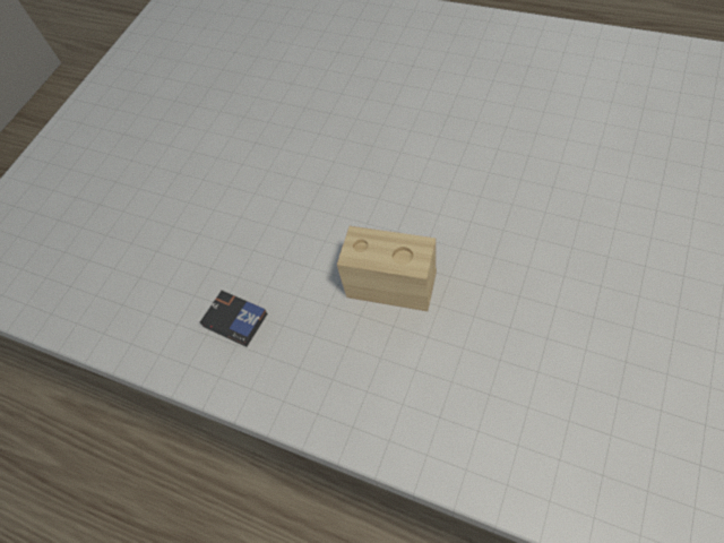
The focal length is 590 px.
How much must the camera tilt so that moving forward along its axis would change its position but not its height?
59°
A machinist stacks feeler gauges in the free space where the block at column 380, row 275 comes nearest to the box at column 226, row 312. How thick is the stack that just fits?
0.079 m
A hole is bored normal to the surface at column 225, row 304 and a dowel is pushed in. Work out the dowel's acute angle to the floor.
90°
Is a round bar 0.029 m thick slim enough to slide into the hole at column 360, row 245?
no
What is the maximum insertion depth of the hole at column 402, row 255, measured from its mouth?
0.007 m
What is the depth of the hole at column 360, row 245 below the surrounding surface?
0.006 m
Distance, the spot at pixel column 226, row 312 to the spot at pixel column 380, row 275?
0.160 m
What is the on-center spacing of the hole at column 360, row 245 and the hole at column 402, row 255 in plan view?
0.040 m
